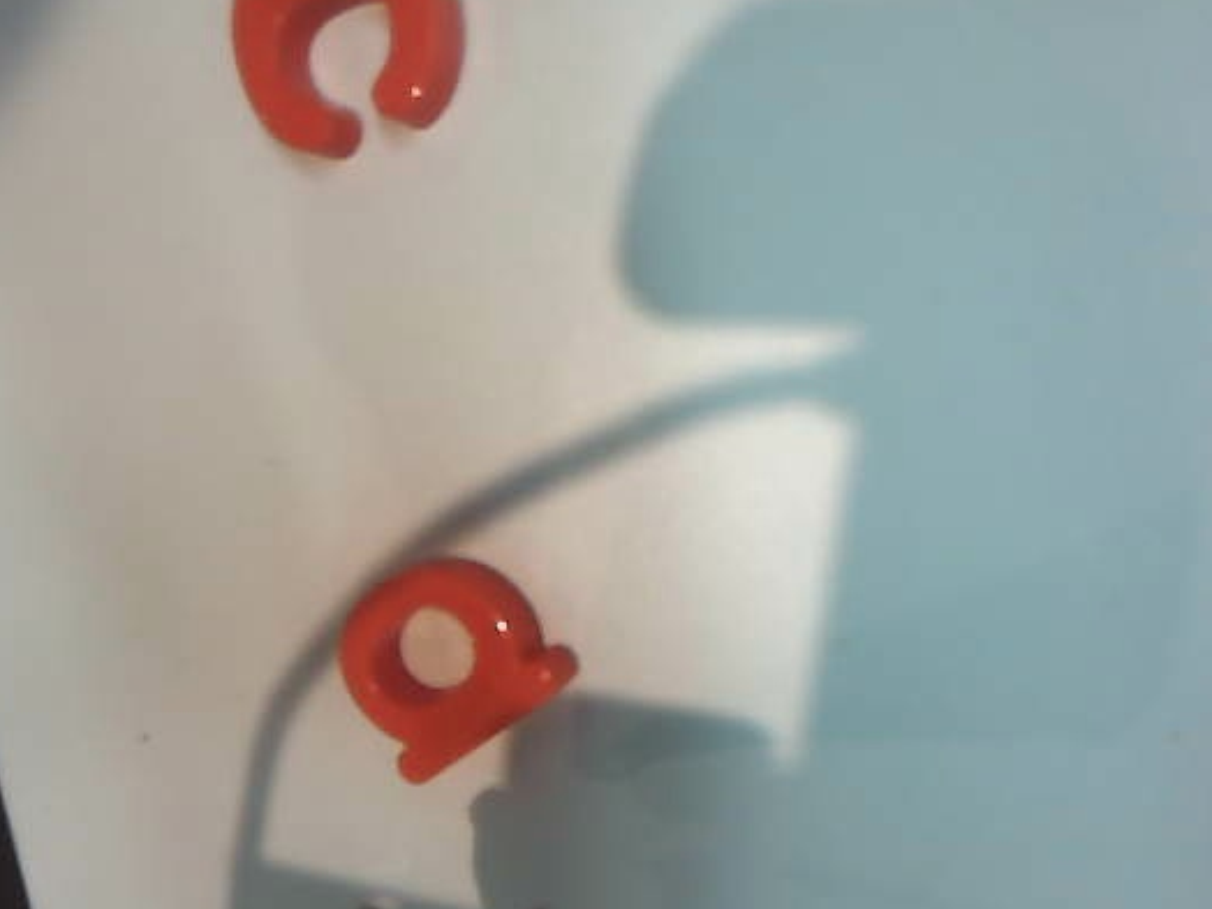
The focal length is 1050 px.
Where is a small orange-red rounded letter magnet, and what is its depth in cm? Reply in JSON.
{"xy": [519, 676], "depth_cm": 11.2}
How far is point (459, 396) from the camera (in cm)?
11.2
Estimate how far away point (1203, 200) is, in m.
0.084
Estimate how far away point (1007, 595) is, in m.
0.095
